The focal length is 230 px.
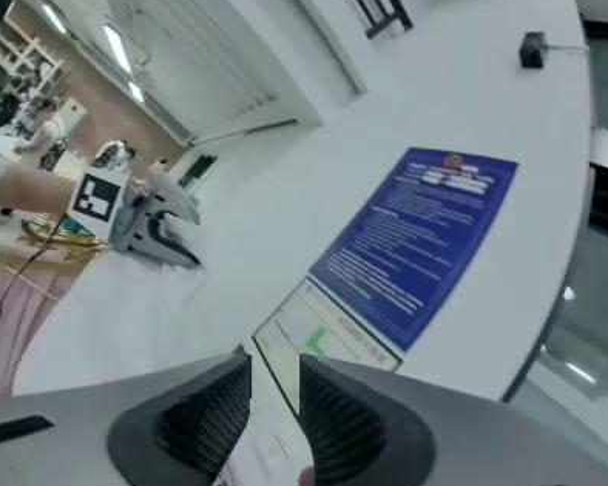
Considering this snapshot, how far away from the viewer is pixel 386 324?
396 mm

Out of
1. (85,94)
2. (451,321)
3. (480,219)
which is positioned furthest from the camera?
(85,94)

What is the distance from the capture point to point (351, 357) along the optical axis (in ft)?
1.295

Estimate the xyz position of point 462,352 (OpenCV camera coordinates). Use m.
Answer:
(0.240, 0.162, 0.305)

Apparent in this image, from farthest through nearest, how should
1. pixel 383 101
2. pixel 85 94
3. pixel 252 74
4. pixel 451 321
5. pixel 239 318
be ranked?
1. pixel 85 94
2. pixel 252 74
3. pixel 383 101
4. pixel 239 318
5. pixel 451 321

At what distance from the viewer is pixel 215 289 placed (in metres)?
0.786

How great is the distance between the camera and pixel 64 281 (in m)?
0.332

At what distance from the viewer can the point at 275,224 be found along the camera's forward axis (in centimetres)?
81.8

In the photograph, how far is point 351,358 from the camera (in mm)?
393

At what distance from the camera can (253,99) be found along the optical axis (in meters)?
1.962

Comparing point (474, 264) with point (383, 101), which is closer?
point (474, 264)

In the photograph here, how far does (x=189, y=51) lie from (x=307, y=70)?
5.833 feet

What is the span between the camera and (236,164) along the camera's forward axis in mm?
1702

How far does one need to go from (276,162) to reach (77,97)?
23.023 feet

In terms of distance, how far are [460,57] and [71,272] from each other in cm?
150.6

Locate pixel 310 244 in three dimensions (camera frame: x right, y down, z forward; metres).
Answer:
(0.019, 0.004, 0.640)

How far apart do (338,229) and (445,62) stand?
955mm

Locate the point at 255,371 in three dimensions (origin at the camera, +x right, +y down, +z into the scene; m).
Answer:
(-0.104, 0.291, 0.482)

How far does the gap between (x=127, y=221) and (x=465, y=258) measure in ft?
1.768

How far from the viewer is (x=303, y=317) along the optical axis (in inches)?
19.94

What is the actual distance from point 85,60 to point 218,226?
735.2 centimetres

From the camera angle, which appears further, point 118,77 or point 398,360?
point 118,77

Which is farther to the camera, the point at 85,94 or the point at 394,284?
the point at 85,94
